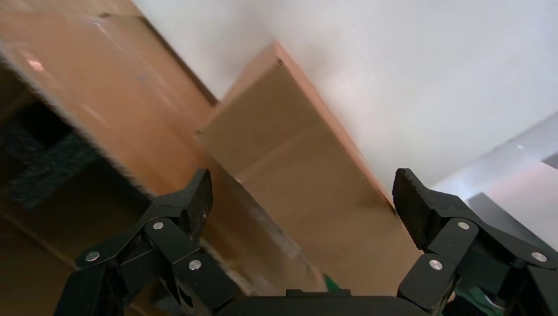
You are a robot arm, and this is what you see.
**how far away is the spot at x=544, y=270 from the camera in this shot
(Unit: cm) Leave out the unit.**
8.5

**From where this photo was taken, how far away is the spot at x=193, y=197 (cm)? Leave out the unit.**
12.7

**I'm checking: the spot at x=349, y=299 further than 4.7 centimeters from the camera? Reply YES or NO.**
YES.

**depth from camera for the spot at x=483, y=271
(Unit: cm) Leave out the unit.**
9.9

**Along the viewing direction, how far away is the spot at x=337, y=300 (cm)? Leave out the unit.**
7.3

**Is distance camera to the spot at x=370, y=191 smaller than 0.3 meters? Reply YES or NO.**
YES.

